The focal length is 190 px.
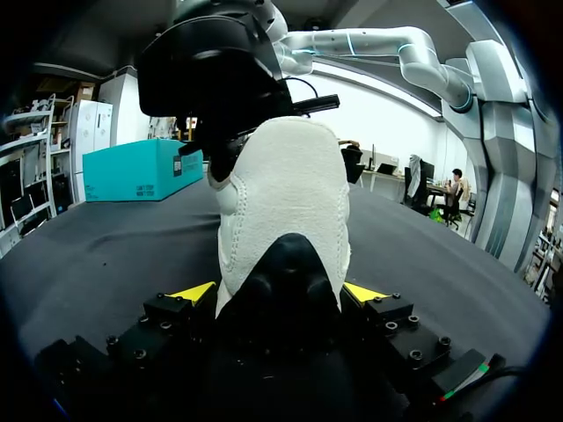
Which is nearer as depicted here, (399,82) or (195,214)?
(195,214)

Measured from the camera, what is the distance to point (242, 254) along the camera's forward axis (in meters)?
0.086

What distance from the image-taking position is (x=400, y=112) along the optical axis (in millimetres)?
2957

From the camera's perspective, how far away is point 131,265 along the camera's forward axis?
138mm

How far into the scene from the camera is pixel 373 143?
307.9 cm

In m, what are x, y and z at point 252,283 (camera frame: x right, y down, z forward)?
(-0.011, 0.028, 0.073)

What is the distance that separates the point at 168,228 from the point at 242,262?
202 millimetres

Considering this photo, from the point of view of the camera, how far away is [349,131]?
306.3 cm

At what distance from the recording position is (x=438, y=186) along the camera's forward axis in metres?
2.827

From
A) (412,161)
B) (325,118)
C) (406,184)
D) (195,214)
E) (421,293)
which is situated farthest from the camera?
(325,118)

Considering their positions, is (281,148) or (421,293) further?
(421,293)

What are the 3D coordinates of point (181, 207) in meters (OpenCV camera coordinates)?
(-0.190, -0.016, 0.324)

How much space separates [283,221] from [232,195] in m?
0.029

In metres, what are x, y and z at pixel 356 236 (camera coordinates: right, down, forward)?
(0.111, 0.030, 0.253)

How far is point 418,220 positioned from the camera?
0.348m

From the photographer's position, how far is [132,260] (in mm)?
146

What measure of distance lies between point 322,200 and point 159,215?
29.3cm

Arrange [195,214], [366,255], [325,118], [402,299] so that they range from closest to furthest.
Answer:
[402,299]
[366,255]
[195,214]
[325,118]

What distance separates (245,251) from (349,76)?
145.52 inches

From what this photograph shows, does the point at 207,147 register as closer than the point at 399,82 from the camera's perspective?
Yes

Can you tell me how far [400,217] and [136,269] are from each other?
1.536ft

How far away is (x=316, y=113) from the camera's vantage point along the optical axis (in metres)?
2.922

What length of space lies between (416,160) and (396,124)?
1.657 metres
